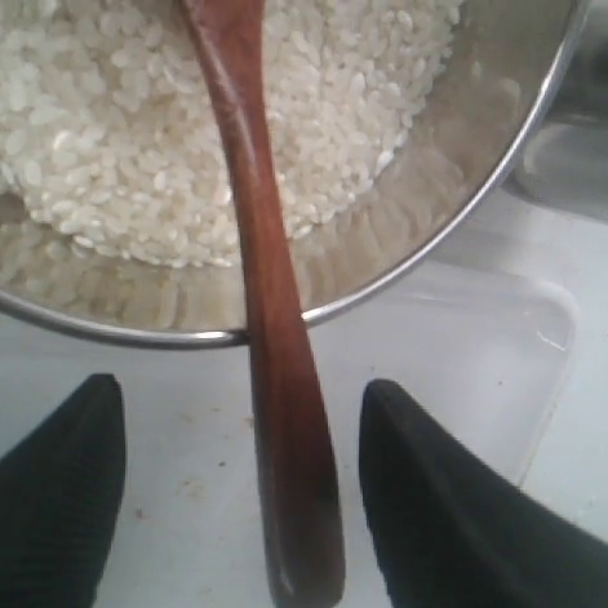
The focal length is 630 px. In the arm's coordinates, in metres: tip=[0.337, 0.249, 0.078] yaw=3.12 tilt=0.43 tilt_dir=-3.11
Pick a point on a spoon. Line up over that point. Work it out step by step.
Spoon: at (266, 323)
Where the gripper would land: (243, 448)
Error right in the picture ≈ 0.000 m
Error up in the picture ≈ 0.028 m
Picture right, in the arm's axes = (cos(yaw), sin(yaw)) = (cos(3.12), sin(3.12)) = (-1.000, 0.022)
Picture up, in the arm's axes = (-sin(yaw), cos(yaw)) = (-0.022, -1.000)
Move = error right × picture right + error up × picture up = 0.000 × (-1.000, 0.022) + 0.028 × (-0.022, -1.000) = (-0.001, -0.028) m
Goal = tip + move = (0.337, 0.249) + (-0.001, -0.028) = (0.336, 0.221) m
Length of the move = √((-0.001)² + (-0.028)²) = 0.028 m
Lined up before moving (within 0.02 m)? 0.028 ≥ 0.02, so no
